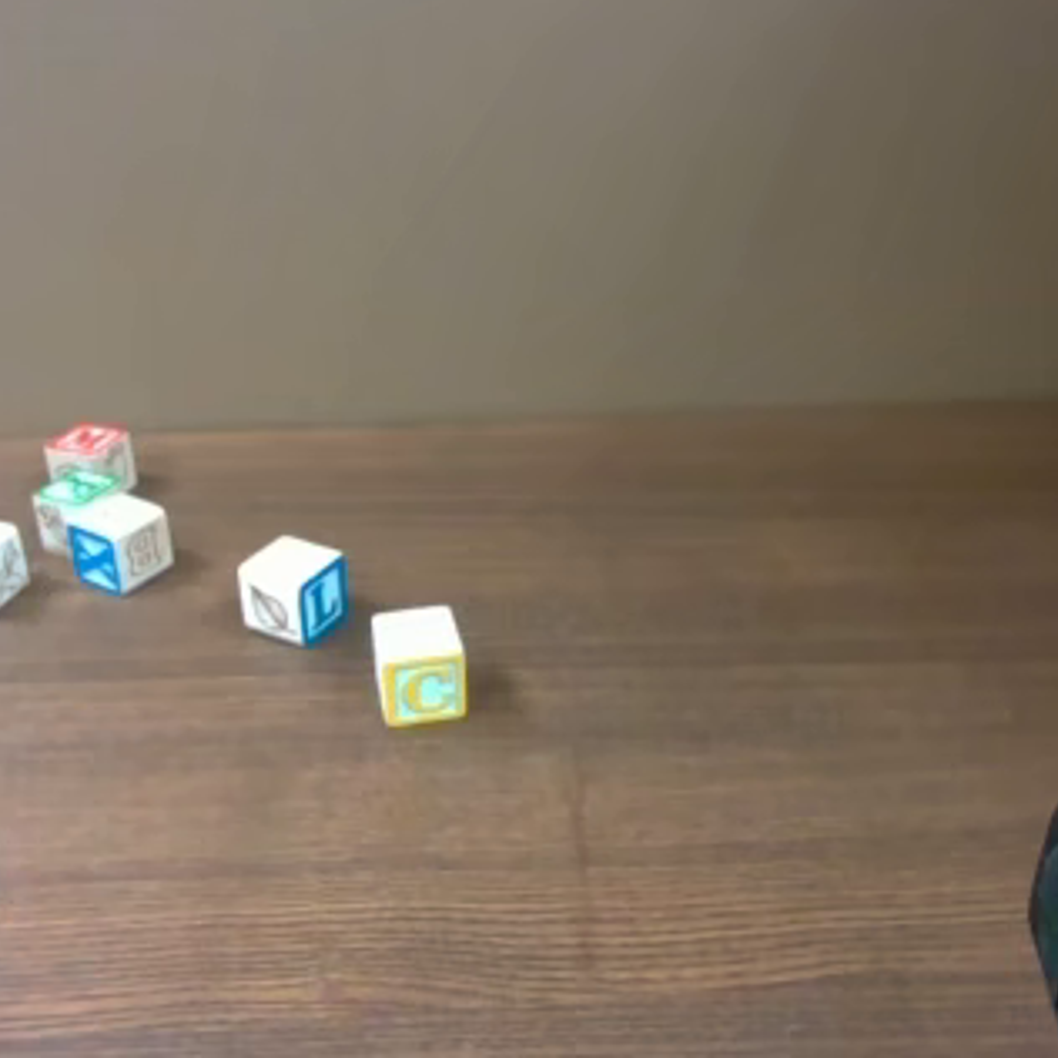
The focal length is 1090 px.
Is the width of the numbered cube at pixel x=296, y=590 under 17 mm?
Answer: No.
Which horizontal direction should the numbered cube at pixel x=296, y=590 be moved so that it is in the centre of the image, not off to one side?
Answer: Right.
